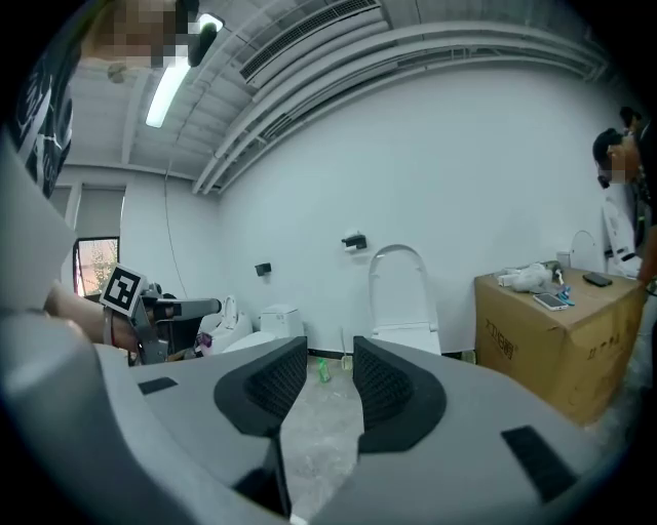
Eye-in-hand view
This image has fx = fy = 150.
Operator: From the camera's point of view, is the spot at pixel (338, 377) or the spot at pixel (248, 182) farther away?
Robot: The spot at pixel (248, 182)
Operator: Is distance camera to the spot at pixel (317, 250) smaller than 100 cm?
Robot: Nope
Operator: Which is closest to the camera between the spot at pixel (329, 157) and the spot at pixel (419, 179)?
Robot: The spot at pixel (419, 179)
